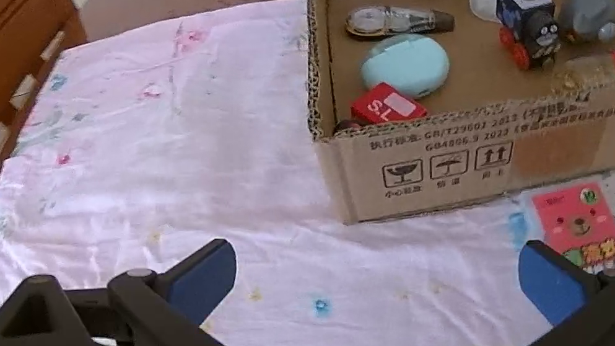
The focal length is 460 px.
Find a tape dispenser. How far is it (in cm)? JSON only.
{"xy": [399, 22], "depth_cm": 35.3}
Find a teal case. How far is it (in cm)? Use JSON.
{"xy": [405, 67], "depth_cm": 29.4}
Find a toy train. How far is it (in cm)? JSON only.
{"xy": [529, 23], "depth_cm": 28.8}
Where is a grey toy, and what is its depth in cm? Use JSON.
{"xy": [594, 5], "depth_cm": 28.5}
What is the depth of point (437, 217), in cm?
26.1
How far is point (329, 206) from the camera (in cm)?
27.1
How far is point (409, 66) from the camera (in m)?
0.294
